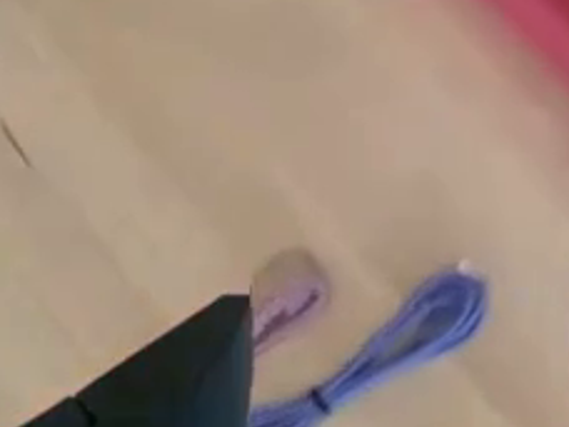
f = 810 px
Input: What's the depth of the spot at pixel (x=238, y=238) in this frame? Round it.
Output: About 43 centimeters.
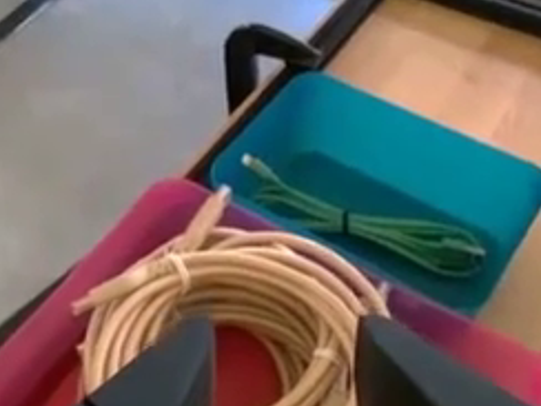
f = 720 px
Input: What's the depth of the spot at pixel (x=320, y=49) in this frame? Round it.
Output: About 60 centimeters.
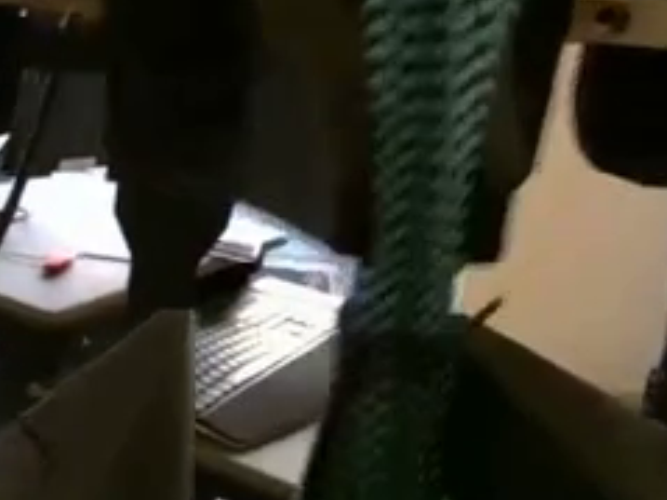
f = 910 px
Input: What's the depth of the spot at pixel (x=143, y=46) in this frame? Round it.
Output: About 14 centimeters.
